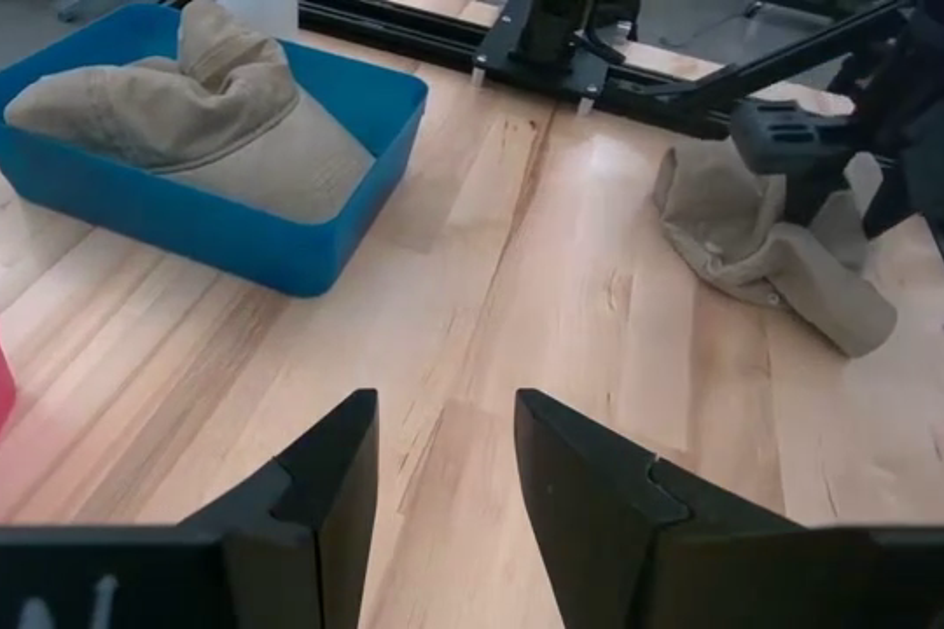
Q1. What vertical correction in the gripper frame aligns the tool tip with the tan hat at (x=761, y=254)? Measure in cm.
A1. Down by 3.1 cm.

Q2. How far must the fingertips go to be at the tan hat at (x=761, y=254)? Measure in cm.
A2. Roughly 35.8 cm.

